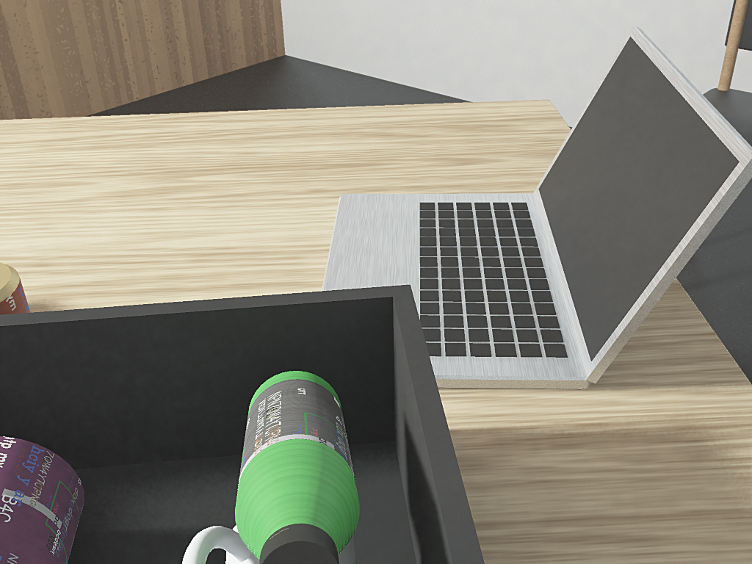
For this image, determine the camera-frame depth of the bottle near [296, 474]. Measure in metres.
0.323
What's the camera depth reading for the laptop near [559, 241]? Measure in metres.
0.717
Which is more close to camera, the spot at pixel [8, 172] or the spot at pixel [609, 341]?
spot at pixel [609, 341]
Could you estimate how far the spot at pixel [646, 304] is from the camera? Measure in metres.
0.538
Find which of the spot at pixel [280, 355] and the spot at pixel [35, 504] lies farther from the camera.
spot at pixel [280, 355]
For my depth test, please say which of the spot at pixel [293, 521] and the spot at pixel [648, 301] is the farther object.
spot at pixel [648, 301]
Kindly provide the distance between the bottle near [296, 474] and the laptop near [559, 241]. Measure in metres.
0.456
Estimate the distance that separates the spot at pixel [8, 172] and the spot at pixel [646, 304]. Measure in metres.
0.760
